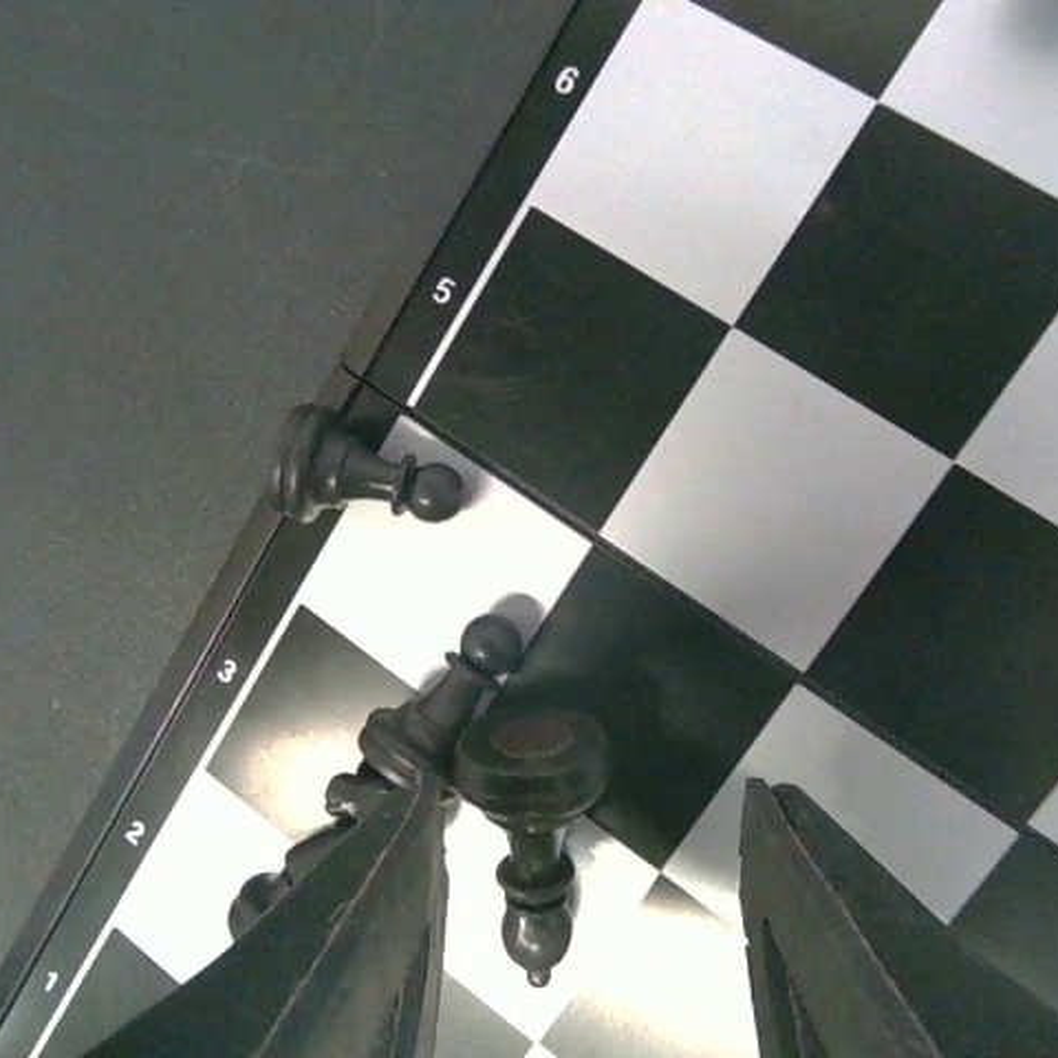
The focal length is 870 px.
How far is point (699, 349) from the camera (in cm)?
11.0
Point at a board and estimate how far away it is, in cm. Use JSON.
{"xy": [845, 287], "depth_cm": 10.6}
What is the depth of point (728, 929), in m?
0.11
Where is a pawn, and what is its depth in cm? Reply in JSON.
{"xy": [347, 468], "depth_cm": 11.6}
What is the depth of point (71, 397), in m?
0.15
